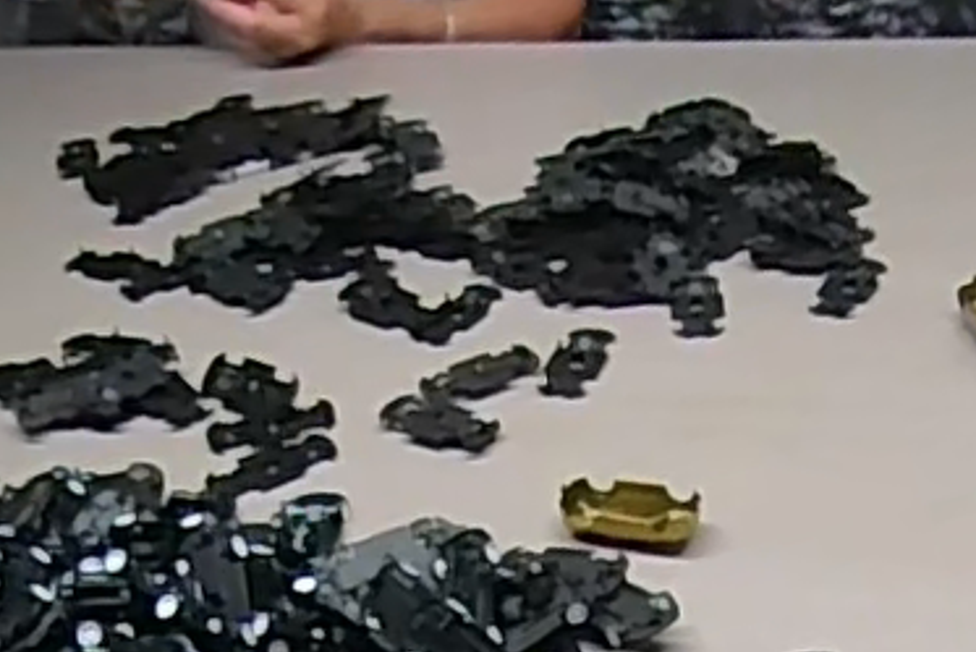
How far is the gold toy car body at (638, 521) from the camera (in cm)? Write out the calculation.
Endpoints: (558, 505), (700, 524)
Actual size ≈ 6.6 cm
Apparent size = √((700 − 558)² + (524 − 505)²) = 143 px
Focal length ≈ 1450 px
Depth = focal length × actual size / apparent size = 1450 × 6.6 / 143 = 66.9 cm
